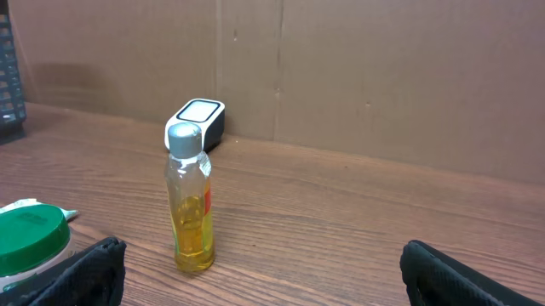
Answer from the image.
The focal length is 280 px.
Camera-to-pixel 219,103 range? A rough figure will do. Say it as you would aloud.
sixty-one centimetres
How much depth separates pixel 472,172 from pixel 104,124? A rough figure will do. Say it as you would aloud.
thirteen centimetres
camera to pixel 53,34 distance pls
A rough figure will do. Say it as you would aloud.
seventy-three centimetres
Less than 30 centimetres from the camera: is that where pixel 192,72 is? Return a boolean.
false
